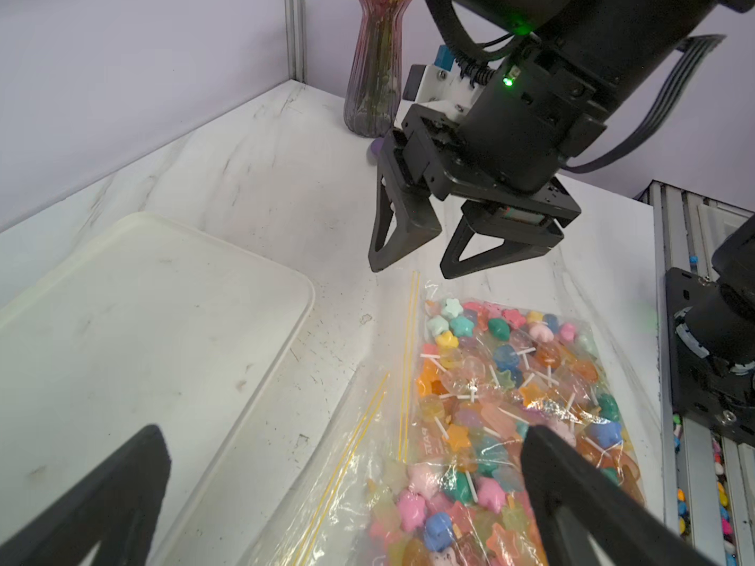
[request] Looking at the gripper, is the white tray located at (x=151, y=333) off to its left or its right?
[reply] Should be left.
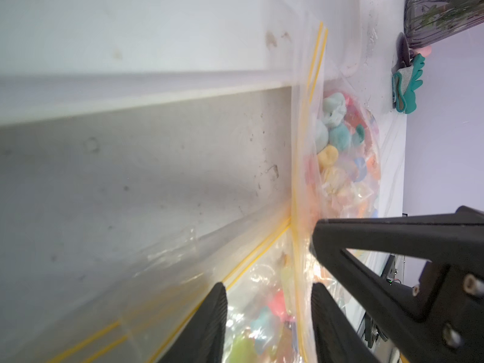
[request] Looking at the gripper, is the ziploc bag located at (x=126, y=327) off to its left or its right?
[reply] Should be left.
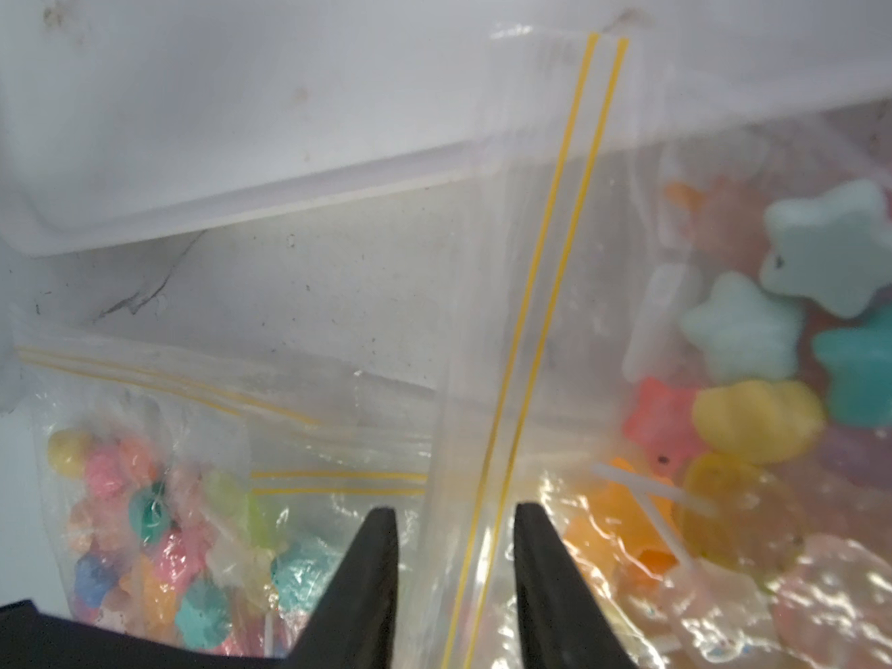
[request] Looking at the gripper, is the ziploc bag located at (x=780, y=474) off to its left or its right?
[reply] Should be right.
